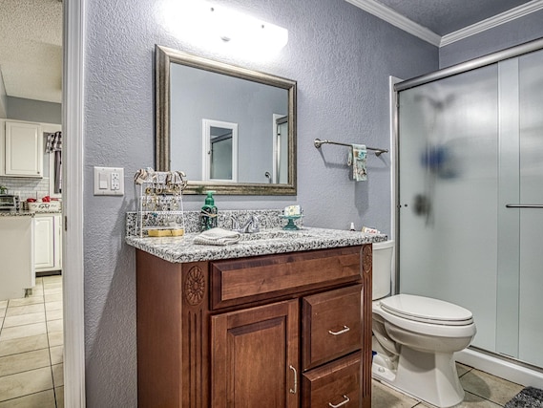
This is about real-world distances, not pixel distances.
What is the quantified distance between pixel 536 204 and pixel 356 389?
4.77 feet

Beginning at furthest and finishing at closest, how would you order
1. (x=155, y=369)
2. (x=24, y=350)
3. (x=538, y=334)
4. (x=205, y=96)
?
(x=24, y=350) → (x=538, y=334) → (x=205, y=96) → (x=155, y=369)

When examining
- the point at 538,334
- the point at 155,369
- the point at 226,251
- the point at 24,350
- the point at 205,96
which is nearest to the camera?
the point at 226,251

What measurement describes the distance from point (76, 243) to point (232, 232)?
0.61 metres

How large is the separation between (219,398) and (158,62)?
132cm

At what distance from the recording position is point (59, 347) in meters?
2.38

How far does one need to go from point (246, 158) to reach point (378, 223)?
119 centimetres

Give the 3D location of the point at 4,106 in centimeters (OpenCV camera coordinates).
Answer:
(-337, -123, 424)

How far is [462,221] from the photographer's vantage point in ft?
7.38

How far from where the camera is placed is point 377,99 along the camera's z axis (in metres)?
2.45

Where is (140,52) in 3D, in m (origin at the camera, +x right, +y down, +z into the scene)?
(-0.56, -0.65, 1.45)

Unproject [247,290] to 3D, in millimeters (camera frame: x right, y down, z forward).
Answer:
(-77, 277, 1087)

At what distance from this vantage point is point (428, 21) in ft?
8.52

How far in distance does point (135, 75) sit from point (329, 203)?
51.1 inches

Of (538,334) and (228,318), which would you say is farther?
(538,334)

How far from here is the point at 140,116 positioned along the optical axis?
4.75 ft

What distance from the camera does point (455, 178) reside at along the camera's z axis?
2.28m

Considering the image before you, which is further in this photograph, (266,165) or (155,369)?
(266,165)

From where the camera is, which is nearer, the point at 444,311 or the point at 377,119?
the point at 444,311

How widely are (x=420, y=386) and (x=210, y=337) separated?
4.51 feet

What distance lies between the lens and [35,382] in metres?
1.93

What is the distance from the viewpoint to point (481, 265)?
7.12ft

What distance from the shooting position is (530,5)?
2375 mm
